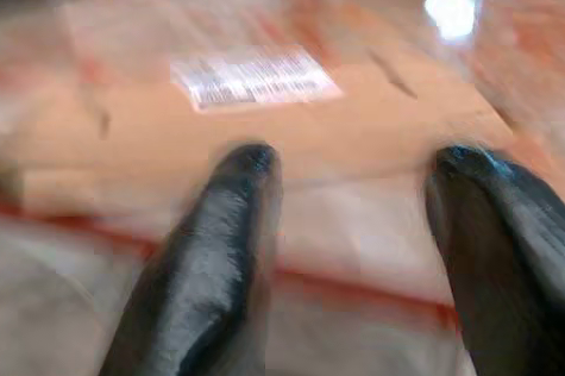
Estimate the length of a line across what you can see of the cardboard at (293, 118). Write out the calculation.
Real size ≈ 30.2 cm
Opposite edges: (12, 155), (478, 95)
Size in pixels = √((478 − 12)² + (155 − 95)²) = 470 px
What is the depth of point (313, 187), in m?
0.25
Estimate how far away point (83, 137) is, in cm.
27.6
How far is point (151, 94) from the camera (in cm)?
32.6
